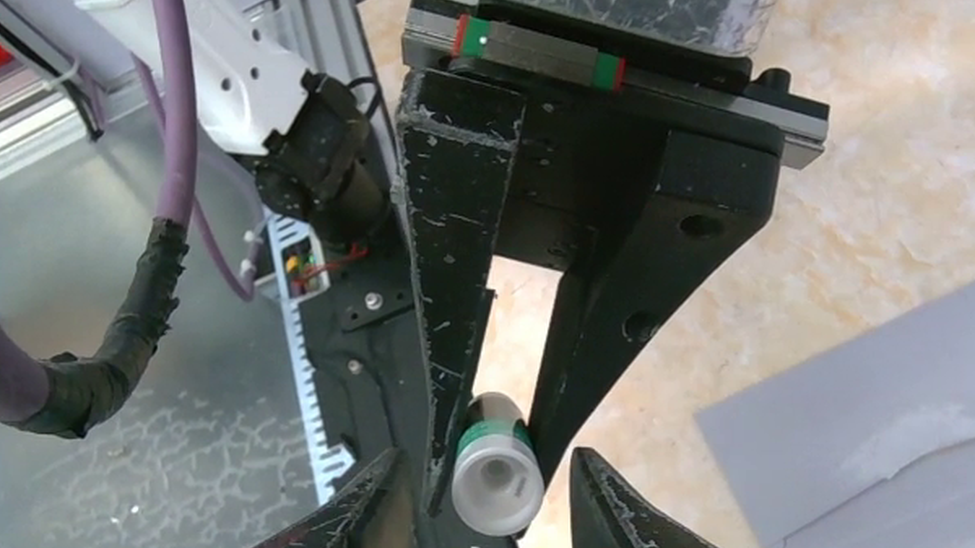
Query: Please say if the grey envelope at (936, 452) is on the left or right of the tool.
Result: right
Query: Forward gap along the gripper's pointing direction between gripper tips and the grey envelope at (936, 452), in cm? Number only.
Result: 14.7
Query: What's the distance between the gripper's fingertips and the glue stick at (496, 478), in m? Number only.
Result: 0.003
